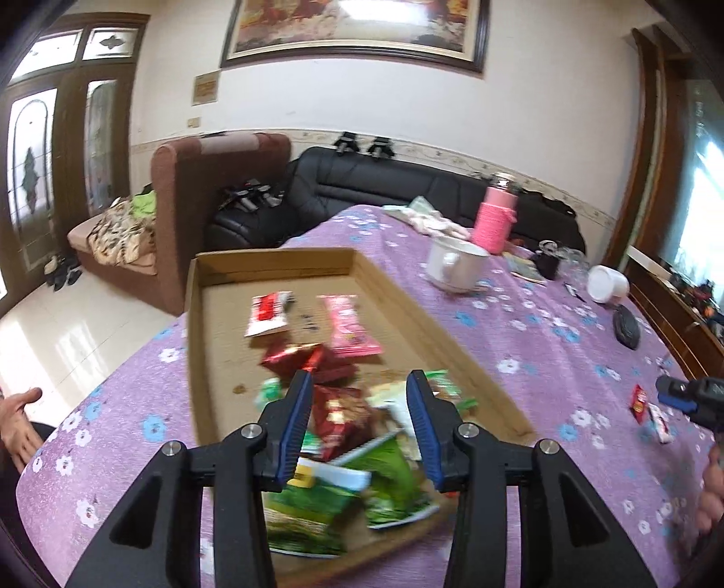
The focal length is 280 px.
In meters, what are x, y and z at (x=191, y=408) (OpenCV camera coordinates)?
(-0.097, 0.060, 0.131)

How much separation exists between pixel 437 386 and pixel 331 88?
1.93 meters

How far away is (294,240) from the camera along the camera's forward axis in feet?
1.47

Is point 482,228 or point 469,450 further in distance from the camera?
point 482,228

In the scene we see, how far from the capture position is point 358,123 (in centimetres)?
151.1

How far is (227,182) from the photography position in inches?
47.34

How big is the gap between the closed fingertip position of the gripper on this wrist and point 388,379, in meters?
0.10

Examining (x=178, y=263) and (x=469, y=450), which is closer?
(x=469, y=450)

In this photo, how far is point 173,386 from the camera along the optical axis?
17.7 cm

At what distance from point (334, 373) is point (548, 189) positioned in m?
1.89

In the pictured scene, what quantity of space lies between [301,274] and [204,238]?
1162 mm

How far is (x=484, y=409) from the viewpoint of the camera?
20.3 cm

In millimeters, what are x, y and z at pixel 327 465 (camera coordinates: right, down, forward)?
(-17, 85, 127)

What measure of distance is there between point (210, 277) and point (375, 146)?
150.3 cm

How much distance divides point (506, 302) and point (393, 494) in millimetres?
352

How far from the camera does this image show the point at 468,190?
1.38 meters

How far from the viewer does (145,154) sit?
1.90 metres

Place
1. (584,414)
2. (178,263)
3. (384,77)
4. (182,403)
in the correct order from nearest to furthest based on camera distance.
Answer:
(182,403)
(584,414)
(178,263)
(384,77)

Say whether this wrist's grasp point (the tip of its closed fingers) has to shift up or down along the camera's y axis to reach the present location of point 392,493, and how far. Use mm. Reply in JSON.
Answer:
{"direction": "down", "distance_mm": 70}

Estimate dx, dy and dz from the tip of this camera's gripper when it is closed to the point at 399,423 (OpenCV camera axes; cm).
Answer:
(2.6, 4.3, 3.8)

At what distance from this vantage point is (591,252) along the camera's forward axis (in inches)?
56.86

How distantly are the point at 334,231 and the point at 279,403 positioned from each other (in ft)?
1.49

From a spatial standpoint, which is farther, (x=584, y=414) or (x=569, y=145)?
(x=569, y=145)

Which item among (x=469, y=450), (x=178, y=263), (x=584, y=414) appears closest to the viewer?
(x=469, y=450)

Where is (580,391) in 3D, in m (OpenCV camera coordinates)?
(0.263, 0.104, 0.242)

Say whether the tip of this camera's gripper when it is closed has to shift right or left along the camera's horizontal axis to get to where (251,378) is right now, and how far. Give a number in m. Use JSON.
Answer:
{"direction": "left", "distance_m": 0.085}

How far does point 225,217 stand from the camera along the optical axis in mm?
1167
